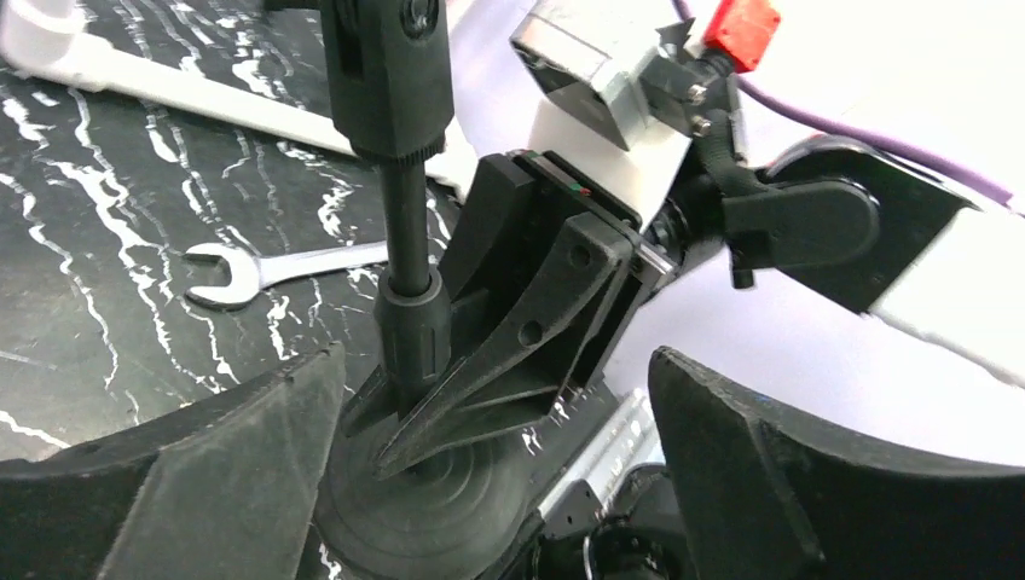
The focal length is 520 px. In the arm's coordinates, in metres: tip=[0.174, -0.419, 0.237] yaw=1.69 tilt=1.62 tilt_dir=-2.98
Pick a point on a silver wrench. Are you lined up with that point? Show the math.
Silver wrench: at (258, 272)
Where the gripper would land if lowered vertically: (209, 545)
Error right in the picture ≈ -0.034 m (as if seen from straight overhead; perspective puts the point's pixel right of the landing spot)
Error up in the picture ≈ 0.168 m
Picture right, in the arm's axes = (cos(yaw), sin(yaw)) = (cos(1.69), sin(1.69)) = (-0.119, 0.993)
Picture up, in the arm's axes = (-sin(yaw), cos(yaw)) = (-0.993, -0.119)
Move = error right · picture right + error up · picture up = -0.034 · (-0.119, 0.993) + 0.168 · (-0.993, -0.119) = (-0.163, -0.054) m
Target = tip + move = (0.174, -0.419) + (-0.163, -0.054) = (0.011, -0.473) m
Distance to move = √((-0.163)² + (-0.054)²) = 0.172 m
Lined up (within 0.02 m)? 0.172 ≥ 0.02, so no
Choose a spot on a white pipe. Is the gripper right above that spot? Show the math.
White pipe: at (47, 45)
Where the gripper would land if lowered vertically: (209, 545)
Error right in the picture ≈ -0.195 m
Error up in the picture ≈ 0.225 m
Picture right, in the arm's axes = (cos(yaw), sin(yaw)) = (cos(1.69), sin(1.69)) = (-0.119, 0.993)
Picture up, in the arm's axes = (-sin(yaw), cos(yaw)) = (-0.993, -0.119)
Move = error right · picture right + error up · picture up = -0.195 · (-0.119, 0.993) + 0.225 · (-0.993, -0.119) = (-0.200, -0.220) m
Target = tip + move = (0.174, -0.419) + (-0.200, -0.220) = (-0.026, -0.639) m
Distance to move = √((-0.200)² + (-0.220)²) = 0.297 m
Lined up (within 0.02 m)? 0.297 ≥ 0.02, so no
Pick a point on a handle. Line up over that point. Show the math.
Handle: at (314, 262)
Where the gripper would land if lowered vertically: (209, 545)
Error right in the picture ≈ 0.000 m
Error up in the picture ≈ 0.203 m
Picture right, in the arm's axes = (cos(yaw), sin(yaw)) = (cos(1.69), sin(1.69)) = (-0.119, 0.993)
Picture up, in the arm's axes = (-sin(yaw), cos(yaw)) = (-0.993, -0.119)
Move = error right · picture right + error up · picture up = 0.000 · (-0.119, 0.993) + 0.203 · (-0.993, -0.119) = (-0.202, -0.024) m
Target = tip + move = (0.174, -0.419) + (-0.202, -0.024) = (-0.028, -0.443) m
Distance to move = √((-0.202)² + (-0.024)²) = 0.203 m
Lined up before the move (within 0.02 m)? 0.203 ≥ 0.02, so no
